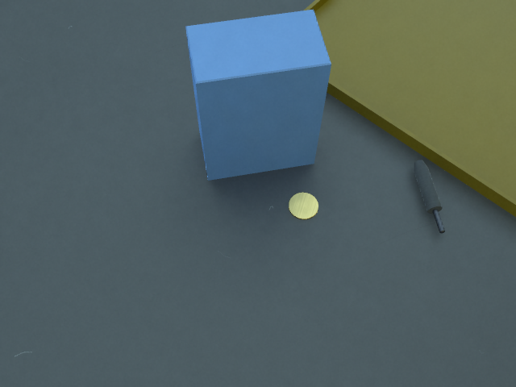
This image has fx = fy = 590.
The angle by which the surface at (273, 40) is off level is 0 deg.
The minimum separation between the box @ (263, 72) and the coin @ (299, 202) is 23 millimeters.
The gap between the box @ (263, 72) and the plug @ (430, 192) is 74 millimeters.
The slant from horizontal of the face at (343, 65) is 0 deg.
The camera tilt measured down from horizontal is 61 deg.
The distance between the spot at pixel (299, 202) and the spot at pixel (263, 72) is 117 millimeters.
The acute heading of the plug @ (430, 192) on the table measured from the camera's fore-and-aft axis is 10 deg.
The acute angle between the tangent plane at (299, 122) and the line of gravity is 0 deg.
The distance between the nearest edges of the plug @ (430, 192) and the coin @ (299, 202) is 76 millimeters.
